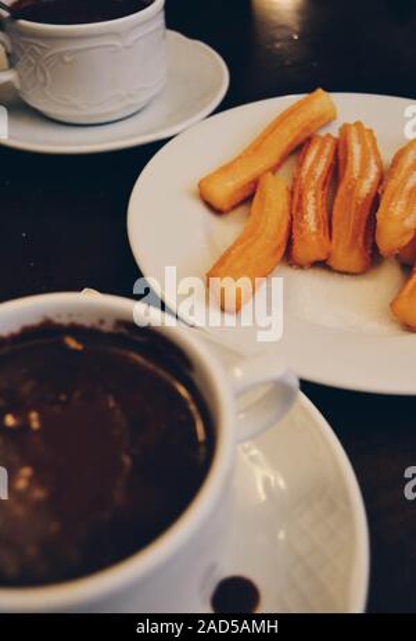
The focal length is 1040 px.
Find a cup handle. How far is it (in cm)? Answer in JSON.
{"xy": [268, 400], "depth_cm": 33.5}
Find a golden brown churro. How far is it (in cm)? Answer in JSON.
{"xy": [355, 200], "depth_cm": 52.6}
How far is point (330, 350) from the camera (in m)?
0.428
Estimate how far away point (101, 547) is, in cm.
29.8
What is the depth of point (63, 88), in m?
0.571
